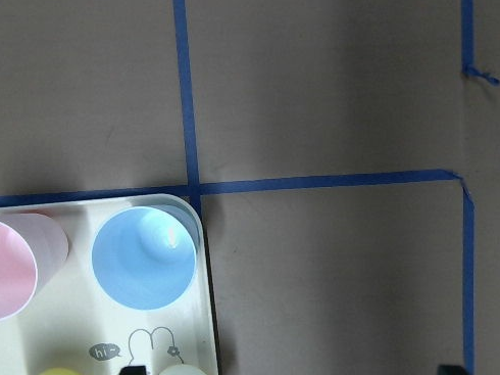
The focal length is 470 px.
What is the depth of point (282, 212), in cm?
41.6
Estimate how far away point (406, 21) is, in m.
0.393
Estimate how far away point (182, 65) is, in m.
0.399
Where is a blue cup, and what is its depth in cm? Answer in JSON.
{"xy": [142, 249], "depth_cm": 41.6}
